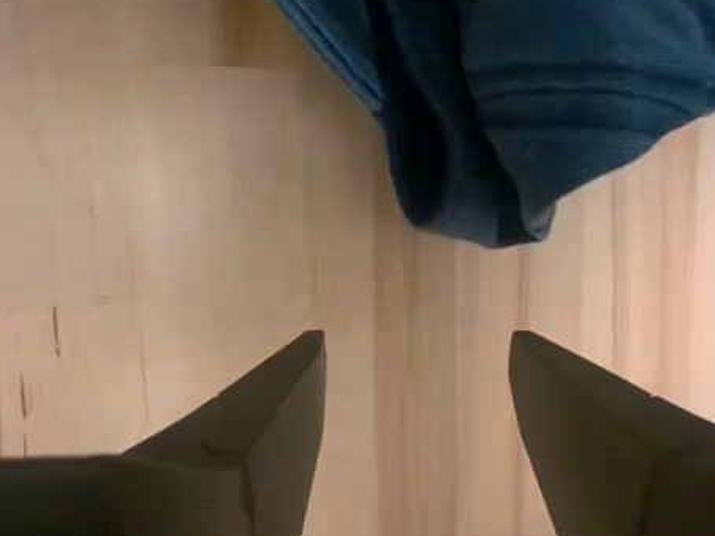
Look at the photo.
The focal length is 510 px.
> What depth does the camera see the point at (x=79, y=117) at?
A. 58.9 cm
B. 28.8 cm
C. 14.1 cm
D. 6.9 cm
C. 14.1 cm
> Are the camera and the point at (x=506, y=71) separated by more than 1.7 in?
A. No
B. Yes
B. Yes
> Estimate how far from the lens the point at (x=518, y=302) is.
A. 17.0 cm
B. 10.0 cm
A. 17.0 cm
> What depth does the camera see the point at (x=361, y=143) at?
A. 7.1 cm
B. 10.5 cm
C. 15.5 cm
C. 15.5 cm
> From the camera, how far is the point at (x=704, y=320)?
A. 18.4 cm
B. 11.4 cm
A. 18.4 cm
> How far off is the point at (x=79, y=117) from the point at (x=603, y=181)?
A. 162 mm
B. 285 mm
A. 162 mm
